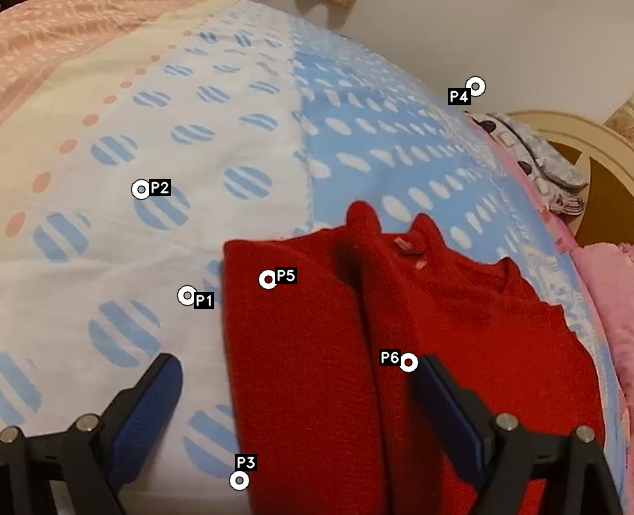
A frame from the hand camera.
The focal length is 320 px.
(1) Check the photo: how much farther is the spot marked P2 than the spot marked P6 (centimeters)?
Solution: 3.0 cm
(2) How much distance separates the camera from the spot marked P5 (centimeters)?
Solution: 12.6 cm
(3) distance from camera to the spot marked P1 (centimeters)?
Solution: 12.6 cm
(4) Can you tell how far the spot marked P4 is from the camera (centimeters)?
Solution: 169.9 cm
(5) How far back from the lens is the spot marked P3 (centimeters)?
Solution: 9.1 cm
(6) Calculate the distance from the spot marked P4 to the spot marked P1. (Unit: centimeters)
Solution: 226.5 cm
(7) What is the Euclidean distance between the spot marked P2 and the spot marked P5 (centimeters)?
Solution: 8.8 cm
